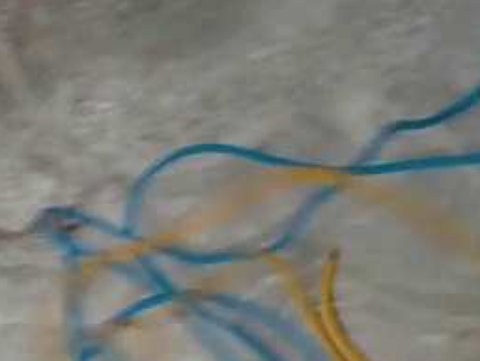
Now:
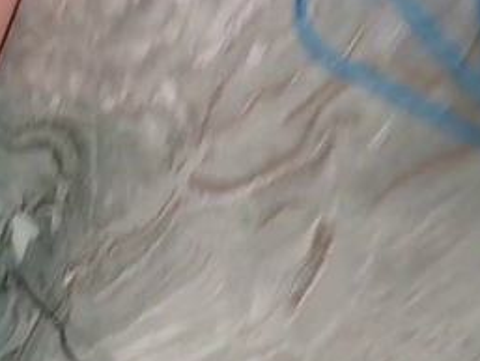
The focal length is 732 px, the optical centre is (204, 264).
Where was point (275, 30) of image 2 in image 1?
out of view
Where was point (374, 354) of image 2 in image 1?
out of view
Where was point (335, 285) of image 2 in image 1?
out of view
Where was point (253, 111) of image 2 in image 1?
out of view
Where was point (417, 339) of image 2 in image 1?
out of view
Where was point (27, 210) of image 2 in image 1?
out of view
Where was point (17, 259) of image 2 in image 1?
out of view
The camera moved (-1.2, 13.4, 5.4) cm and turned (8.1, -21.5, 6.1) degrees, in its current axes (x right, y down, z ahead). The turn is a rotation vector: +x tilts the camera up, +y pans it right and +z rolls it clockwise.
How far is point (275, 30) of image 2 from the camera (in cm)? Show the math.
Match in image 1: out of view, so can't triangulate
Estimated depth ≈ 18.2 cm
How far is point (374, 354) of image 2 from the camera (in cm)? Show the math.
Match in image 1: out of view, so can't triangulate
Estimated depth ≈ 16.7 cm
